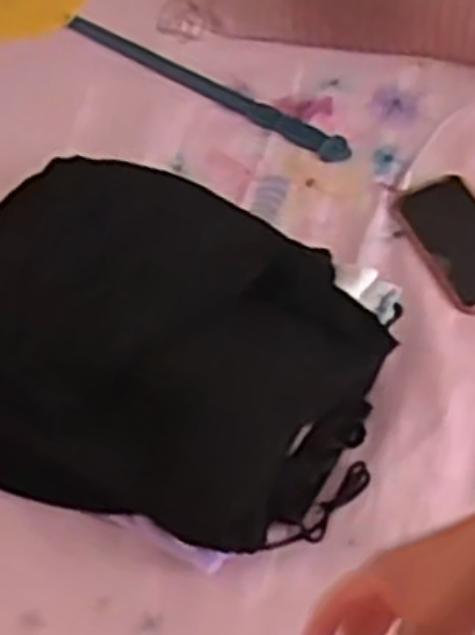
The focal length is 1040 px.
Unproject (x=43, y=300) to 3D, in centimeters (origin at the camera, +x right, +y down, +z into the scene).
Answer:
(-15.2, -1.5, 84.6)

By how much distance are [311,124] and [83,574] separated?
0.544 meters

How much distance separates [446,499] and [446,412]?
0.081 m

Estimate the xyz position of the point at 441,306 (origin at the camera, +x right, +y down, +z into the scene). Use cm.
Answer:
(19.2, -1.0, 96.9)

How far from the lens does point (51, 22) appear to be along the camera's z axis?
49.57 inches

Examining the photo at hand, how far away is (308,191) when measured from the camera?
1.087m

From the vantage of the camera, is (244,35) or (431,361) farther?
(244,35)

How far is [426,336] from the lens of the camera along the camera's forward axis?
94.3cm

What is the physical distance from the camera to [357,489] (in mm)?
864

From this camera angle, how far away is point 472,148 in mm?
1079

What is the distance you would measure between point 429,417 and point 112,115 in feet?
1.686

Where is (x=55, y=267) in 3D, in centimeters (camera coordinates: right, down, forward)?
(-14.4, -4.1, 85.0)

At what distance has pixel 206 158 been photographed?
3.659 ft

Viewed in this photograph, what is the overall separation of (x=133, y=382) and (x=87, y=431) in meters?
0.051

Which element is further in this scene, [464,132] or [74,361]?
[464,132]

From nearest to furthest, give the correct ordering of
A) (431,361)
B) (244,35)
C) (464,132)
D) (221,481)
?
(221,481) < (431,361) < (464,132) < (244,35)

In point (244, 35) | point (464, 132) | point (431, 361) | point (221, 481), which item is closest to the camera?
point (221, 481)

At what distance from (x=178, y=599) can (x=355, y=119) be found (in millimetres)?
552

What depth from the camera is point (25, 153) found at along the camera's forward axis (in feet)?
3.807

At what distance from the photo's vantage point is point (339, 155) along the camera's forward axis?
1.106m

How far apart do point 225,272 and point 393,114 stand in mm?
398

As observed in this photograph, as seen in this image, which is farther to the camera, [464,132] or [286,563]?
[464,132]

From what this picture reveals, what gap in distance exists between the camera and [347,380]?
80.7 centimetres
